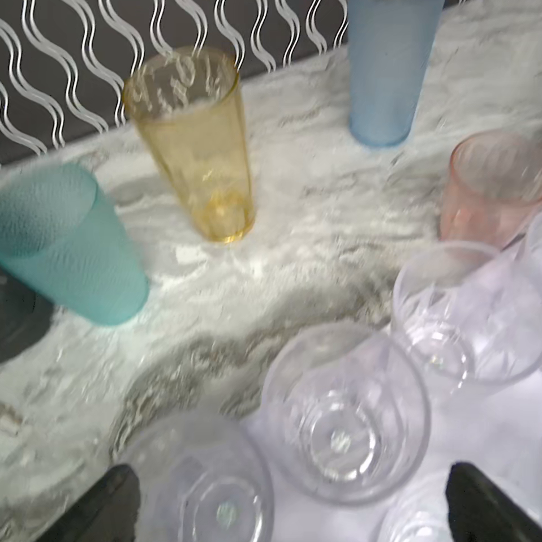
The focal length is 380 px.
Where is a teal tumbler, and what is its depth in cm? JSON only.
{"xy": [25, 223], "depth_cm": 27.5}
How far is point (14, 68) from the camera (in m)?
0.432
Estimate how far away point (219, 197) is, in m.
0.310
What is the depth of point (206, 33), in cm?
48.8
